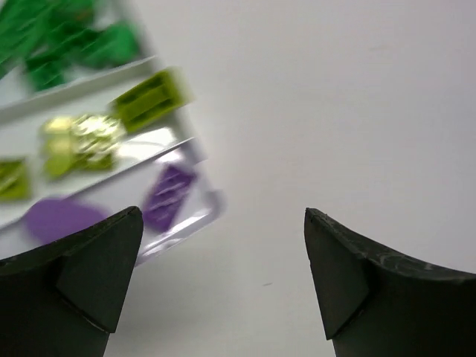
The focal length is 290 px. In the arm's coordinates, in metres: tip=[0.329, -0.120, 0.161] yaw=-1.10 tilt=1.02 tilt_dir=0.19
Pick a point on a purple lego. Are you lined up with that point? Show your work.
Purple lego: at (171, 190)
Spot straight below the gripper: (167, 209)
Offset right in the picture ≈ 0.002 m
Offset up in the picture ≈ 0.018 m
Picture right, in the arm's axes = (cos(yaw), sin(yaw)) = (cos(-1.10), sin(-1.10)) = (0.454, -0.891)
Picture up, in the arm's axes = (-sin(yaw), cos(yaw)) = (0.891, 0.454)
Move = offset right · picture right + offset up · picture up = 0.002 · (0.454, -0.891) + 0.018 · (0.891, 0.454) = (0.017, 0.006) m
Goal = tip + move = (0.329, -0.120) + (0.017, 0.006) = (0.346, -0.114) m
Length of the move = √(0.017² + 0.006²) = 0.018 m
Lined up (within 0.02 m)? 0.018 < 0.02, so yes
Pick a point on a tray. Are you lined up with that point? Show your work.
Tray: at (25, 109)
Spot straight below the gripper: (167, 209)
Offset right in the picture ≈ -0.118 m
Offset up in the picture ≈ 0.081 m
Picture right, in the arm's axes = (cos(yaw), sin(yaw)) = (cos(-1.10), sin(-1.10)) = (0.454, -0.891)
Picture up, in the arm's axes = (-sin(yaw), cos(yaw)) = (0.891, 0.454)
Move = offset right · picture right + offset up · picture up = -0.118 · (0.454, -0.891) + 0.081 · (0.891, 0.454) = (0.019, 0.142) m
Goal = tip + move = (0.329, -0.120) + (0.019, 0.142) = (0.348, 0.022) m
Length of the move = √(0.019² + 0.142²) = 0.143 m
Lined up (within 0.02 m)? 0.143 ≥ 0.02, so no
